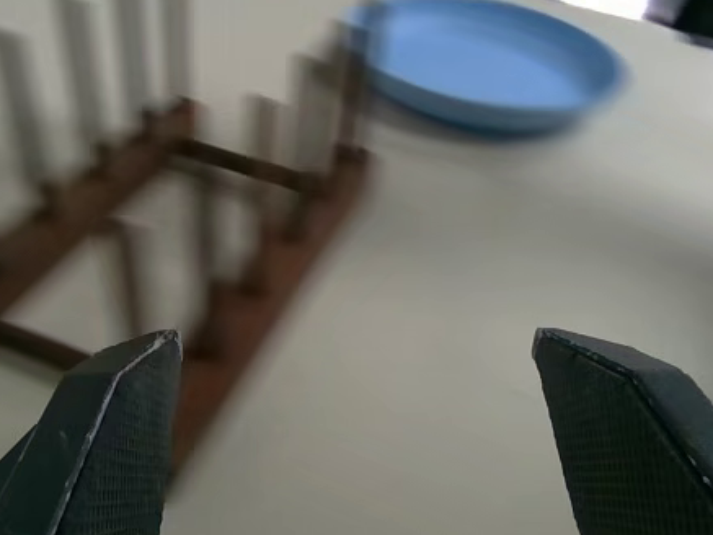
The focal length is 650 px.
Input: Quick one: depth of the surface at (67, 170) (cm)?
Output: approximately 32.9 centimetres
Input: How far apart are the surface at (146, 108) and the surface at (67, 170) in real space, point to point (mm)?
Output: approximately 53 millimetres
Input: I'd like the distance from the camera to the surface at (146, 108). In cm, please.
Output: approximately 33.0 centimetres
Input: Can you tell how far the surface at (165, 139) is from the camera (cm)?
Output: approximately 32.5 centimetres
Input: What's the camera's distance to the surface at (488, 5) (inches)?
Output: approximately 21.2 inches
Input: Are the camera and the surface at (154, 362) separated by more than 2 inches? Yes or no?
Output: yes
